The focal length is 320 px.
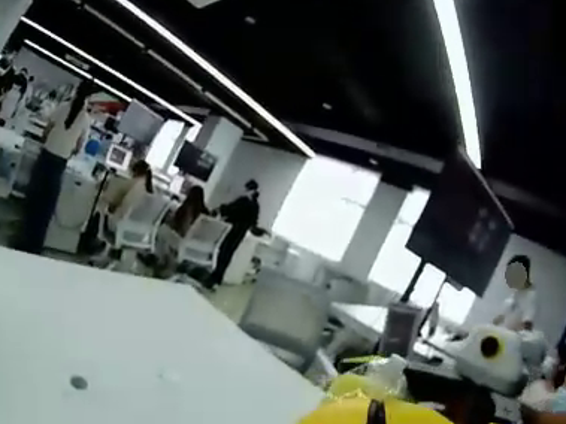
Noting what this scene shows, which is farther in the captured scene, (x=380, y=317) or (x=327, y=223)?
(x=327, y=223)

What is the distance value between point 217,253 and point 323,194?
2846 millimetres

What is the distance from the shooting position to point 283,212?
6051 millimetres

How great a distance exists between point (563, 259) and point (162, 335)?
15.599 feet

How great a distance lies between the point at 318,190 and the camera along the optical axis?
5821mm

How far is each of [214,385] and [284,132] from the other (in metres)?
4.902

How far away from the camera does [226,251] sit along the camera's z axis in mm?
3727

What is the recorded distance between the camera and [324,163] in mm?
5968

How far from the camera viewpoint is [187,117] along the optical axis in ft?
22.027

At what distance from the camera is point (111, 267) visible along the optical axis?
9.298 ft

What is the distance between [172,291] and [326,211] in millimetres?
4587

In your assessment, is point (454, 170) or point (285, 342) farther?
point (285, 342)

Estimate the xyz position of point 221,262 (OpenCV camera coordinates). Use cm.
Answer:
(-75.4, 57.3, 374.2)

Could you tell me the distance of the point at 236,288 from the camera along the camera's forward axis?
425.2 cm

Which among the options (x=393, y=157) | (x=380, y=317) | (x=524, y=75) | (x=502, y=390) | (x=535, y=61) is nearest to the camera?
(x=502, y=390)

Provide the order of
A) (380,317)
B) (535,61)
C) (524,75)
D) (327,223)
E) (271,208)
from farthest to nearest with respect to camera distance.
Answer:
(271,208), (327,223), (380,317), (524,75), (535,61)

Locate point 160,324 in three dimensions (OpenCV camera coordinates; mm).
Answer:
(-391, 316, 869)

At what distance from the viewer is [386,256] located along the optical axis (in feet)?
15.530

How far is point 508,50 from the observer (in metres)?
1.563

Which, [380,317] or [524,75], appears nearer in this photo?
[524,75]

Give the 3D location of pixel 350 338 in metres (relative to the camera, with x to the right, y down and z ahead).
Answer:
(0.472, 0.937, 2.178)

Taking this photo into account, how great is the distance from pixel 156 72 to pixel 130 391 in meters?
6.326

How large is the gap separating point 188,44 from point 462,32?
3367mm
